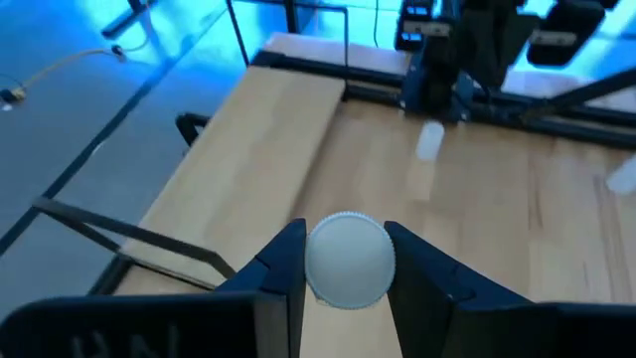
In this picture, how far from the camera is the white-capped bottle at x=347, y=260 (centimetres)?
Approximately 9 centimetres
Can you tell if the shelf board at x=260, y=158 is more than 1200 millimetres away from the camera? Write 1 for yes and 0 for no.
0
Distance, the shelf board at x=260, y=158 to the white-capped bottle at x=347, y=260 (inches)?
Approximately 17 inches
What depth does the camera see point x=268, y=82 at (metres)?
Approximately 0.60 metres
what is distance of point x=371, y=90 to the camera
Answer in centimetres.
Approximately 61 centimetres
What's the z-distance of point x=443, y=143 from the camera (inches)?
Approximately 22 inches
